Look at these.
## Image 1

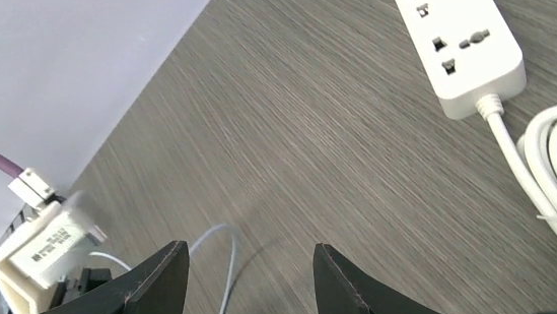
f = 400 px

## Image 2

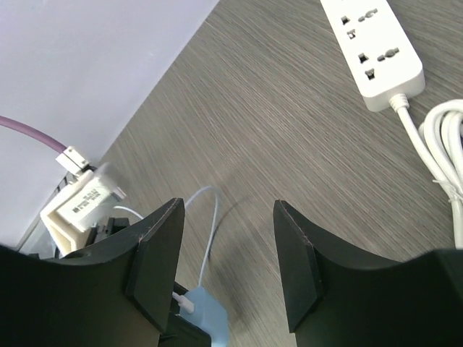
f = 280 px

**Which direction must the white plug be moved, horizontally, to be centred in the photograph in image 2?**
left

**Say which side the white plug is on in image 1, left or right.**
right

